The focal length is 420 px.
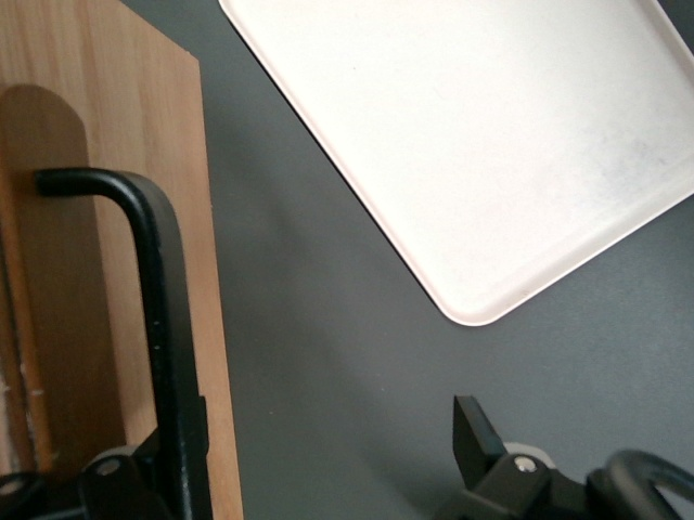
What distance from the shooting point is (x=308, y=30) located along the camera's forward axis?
13.83 inches

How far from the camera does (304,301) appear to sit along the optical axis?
0.391 m

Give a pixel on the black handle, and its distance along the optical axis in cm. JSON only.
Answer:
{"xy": [164, 326], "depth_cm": 10.7}

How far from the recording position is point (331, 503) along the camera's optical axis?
42.1cm

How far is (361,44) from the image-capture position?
34.9 centimetres

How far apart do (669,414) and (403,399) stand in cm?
23.6

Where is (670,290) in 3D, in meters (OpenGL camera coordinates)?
(0.272, -0.026, -0.354)

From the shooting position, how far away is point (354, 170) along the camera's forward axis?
36.6 cm

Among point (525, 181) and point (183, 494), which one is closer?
point (183, 494)

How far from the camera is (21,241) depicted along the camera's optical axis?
106 mm

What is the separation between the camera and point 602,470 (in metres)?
0.091

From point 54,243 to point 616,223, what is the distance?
38.6 cm

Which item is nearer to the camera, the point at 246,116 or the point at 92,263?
the point at 92,263

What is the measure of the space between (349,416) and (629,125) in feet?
1.159

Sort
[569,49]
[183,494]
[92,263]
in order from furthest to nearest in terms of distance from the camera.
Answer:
[569,49] → [92,263] → [183,494]

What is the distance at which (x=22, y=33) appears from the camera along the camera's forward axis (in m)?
0.113

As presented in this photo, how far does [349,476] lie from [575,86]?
40.9 centimetres

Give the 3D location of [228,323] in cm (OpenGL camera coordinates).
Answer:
(-11.9, -6.1, -40.2)
